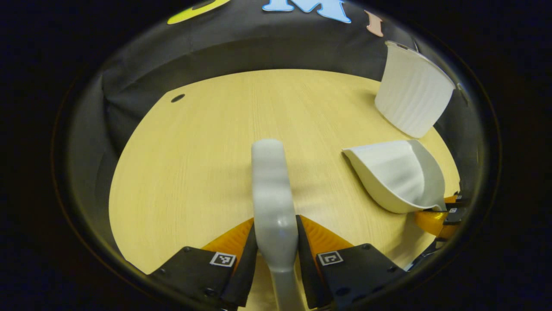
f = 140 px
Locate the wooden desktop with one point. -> (x=194, y=164)
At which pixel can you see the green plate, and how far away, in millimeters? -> Not found
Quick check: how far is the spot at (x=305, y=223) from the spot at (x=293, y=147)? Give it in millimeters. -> 153
